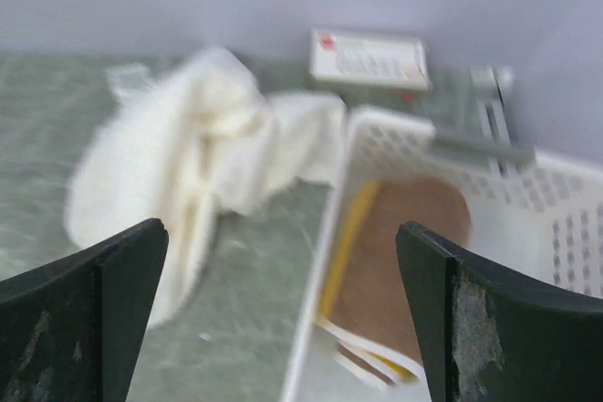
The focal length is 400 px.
the towel at (203, 145) left-right relation to gripper	Left.
the white basket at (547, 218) horizontal offset from tool tip	228 millimetres right.
remaining fingertip advance to the white basket	117 millimetres.
end effector approach distance the towel at (203, 145)	140 millimetres.
